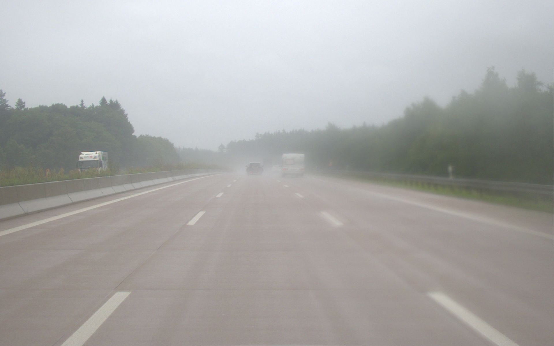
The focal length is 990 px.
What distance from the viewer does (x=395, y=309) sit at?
10192 mm

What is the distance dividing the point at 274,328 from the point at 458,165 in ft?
129

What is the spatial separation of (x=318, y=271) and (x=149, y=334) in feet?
17.7

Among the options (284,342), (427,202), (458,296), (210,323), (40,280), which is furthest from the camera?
(427,202)

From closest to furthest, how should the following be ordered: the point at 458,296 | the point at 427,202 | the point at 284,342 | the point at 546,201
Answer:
the point at 284,342 → the point at 458,296 → the point at 546,201 → the point at 427,202

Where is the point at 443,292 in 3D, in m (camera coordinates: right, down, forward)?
(1.95, 1.41, 11.43)

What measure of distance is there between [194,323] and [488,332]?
271 centimetres

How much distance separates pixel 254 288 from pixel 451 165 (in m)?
36.5

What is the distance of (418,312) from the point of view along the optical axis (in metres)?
10.0

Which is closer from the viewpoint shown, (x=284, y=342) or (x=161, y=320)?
(x=284, y=342)

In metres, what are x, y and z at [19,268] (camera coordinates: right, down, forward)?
(-3.62, 1.39, 13.99)

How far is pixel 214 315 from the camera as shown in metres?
9.74

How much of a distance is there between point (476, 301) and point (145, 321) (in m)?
3.75

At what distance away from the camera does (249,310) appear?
978 centimetres

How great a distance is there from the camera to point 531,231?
21457 mm

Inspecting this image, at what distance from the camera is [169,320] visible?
945 centimetres

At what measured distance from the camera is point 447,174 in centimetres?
4719

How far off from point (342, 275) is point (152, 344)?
4705 millimetres

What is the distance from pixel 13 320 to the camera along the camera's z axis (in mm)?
9469

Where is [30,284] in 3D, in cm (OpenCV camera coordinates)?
(-295, 137, 1190)

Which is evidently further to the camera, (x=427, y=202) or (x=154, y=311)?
(x=427, y=202)

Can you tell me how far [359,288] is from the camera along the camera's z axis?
11715 mm

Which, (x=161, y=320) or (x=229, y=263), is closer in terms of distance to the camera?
(x=161, y=320)
